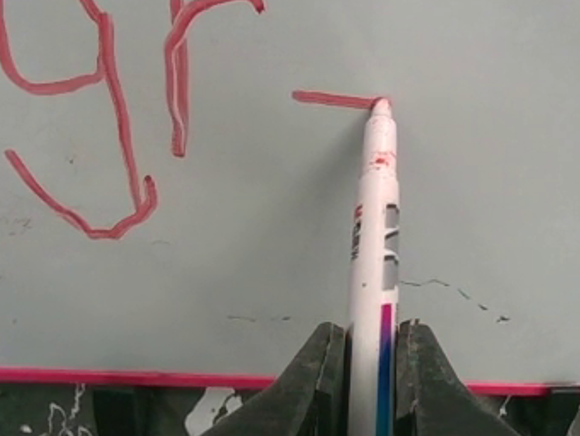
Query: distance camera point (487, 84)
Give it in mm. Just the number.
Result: 185
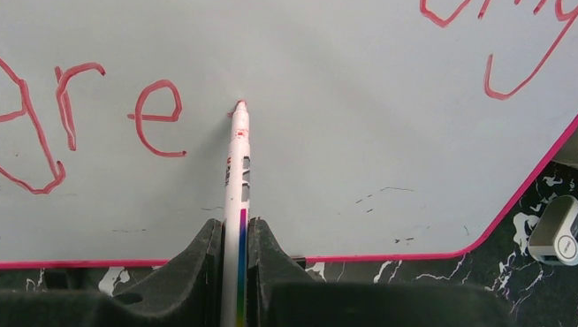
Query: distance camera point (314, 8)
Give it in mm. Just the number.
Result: 167
